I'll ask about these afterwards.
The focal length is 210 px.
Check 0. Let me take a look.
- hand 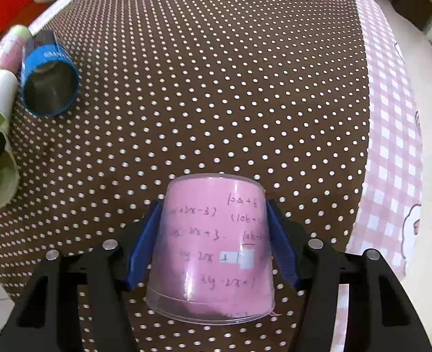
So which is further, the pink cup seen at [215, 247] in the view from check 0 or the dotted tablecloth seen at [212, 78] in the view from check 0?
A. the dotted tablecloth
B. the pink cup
A

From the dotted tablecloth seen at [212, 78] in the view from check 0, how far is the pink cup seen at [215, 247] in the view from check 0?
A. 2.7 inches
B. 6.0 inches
B

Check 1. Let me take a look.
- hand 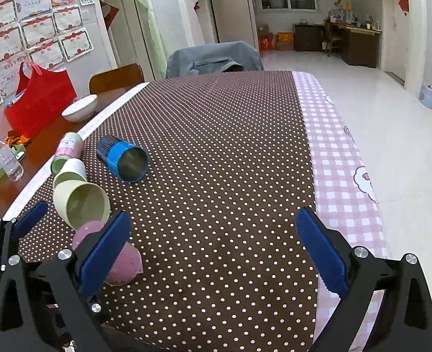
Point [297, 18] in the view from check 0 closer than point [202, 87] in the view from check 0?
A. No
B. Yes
A

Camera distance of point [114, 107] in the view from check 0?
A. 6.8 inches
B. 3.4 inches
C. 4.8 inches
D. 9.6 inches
A

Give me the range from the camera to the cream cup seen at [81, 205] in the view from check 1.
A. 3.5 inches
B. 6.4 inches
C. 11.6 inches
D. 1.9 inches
C

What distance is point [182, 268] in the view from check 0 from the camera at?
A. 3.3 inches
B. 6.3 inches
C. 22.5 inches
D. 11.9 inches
A

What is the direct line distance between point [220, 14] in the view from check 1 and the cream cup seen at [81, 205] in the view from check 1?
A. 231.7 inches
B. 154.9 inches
B

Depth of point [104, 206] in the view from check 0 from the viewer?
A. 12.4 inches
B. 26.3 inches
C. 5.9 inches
C

